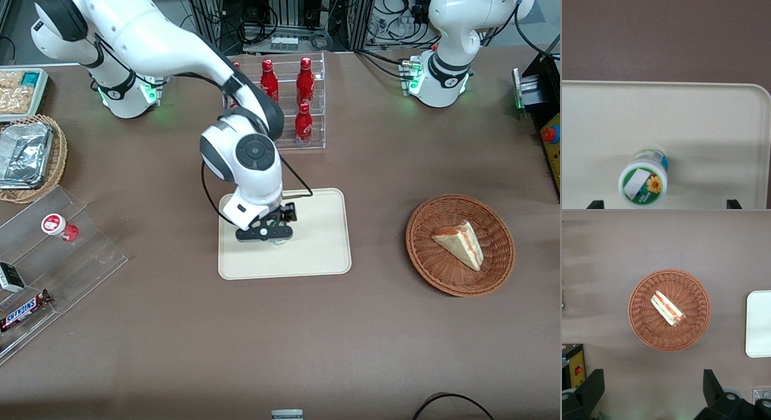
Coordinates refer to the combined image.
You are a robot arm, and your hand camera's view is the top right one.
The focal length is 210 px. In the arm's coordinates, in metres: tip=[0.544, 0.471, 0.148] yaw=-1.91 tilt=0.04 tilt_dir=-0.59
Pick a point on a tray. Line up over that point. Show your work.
Tray: pixel (569, 119)
Where the gripper would land: (672, 155)
Gap right in the image ≈ -0.151 m
Gap up in the image ≈ 0.058 m
Image right, in the arm's axes = (cos(yaw), sin(yaw)) = (cos(-1.91), sin(-1.91)) = (-0.333, -0.943)
Image up, in the arm's axes = (-sin(yaw), cos(yaw)) = (0.943, -0.333)
Move = gap right * image right + gap up * image up = -0.151 * (-0.333, -0.943) + 0.058 * (0.943, -0.333) = (0.105, 0.123) m
Goal = tip + move = (0.544, 0.471) + (0.105, 0.123) = (0.649, 0.594) m
Length of the move = sqrt(0.105^2 + 0.123^2) = 0.162 m
Lined up before moving (within 0.02 m)? 0.162 >= 0.02, so no
